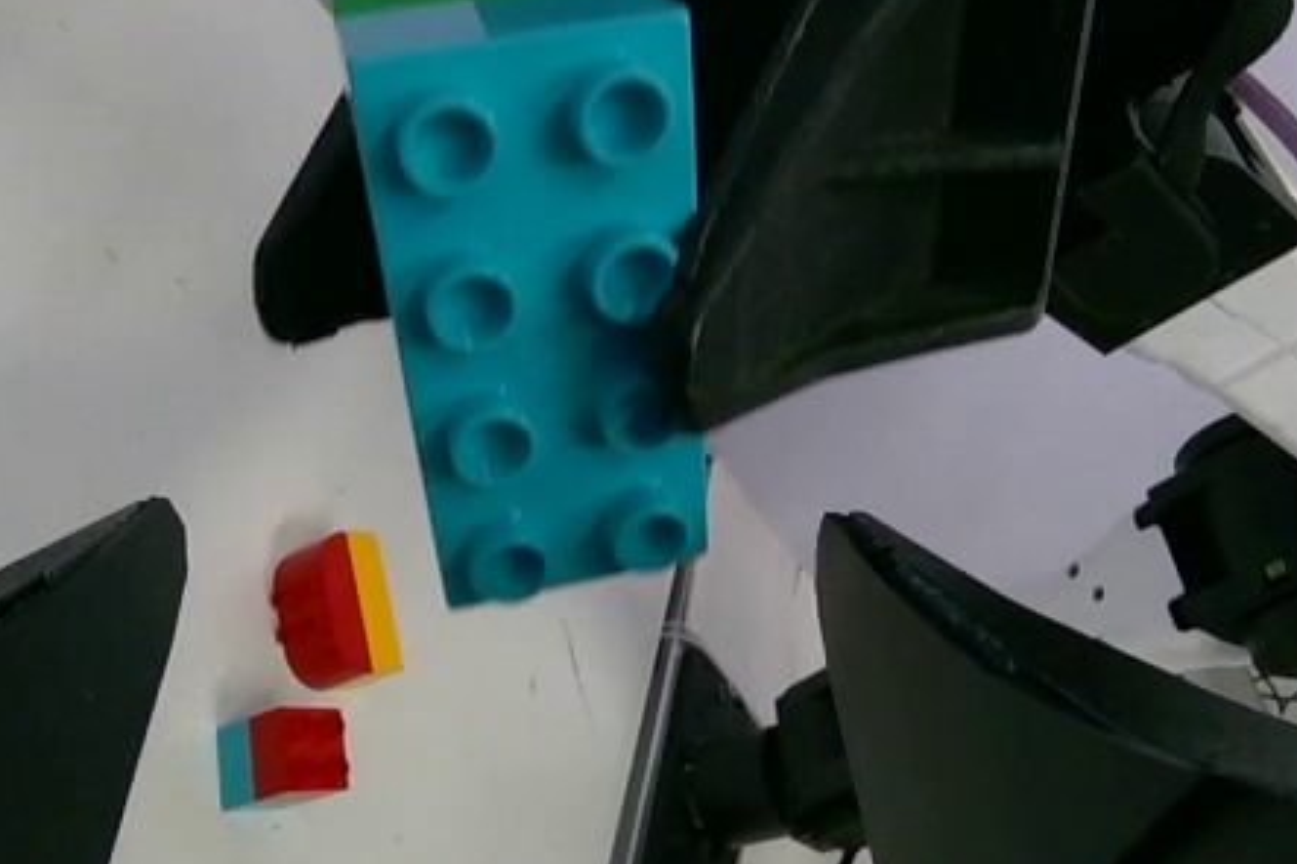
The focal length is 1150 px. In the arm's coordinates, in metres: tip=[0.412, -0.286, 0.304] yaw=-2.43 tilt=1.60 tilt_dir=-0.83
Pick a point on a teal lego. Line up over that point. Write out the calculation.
Teal lego: at (522, 118)
Where the gripper would land: (495, 527)
Gap right in the image ≈ -0.045 m (measured in the arm's xy plane; from this camera angle, the point appears right of the landing spot)
Gap up in the image ≈ 0.000 m
Image right, in the arm's axes = (cos(yaw), sin(yaw)) = (cos(-2.43), sin(-2.43)) = (-0.757, -0.653)
Image up, in the arm's axes = (-sin(yaw), cos(yaw)) = (0.653, -0.757)
Move = gap right × image right + gap up × image up = -0.045 × (-0.757, -0.653) + 0.000 × (0.653, -0.757) = (0.034, 0.029) m
Goal = tip + move = (0.412, -0.286) + (0.034, 0.029) = (0.446, -0.257) m
Length of the move = √(0.034² + 0.029²) = 0.045 m
Lined up to begin with (within 0.02 m)? 0.045 ≥ 0.02, so no
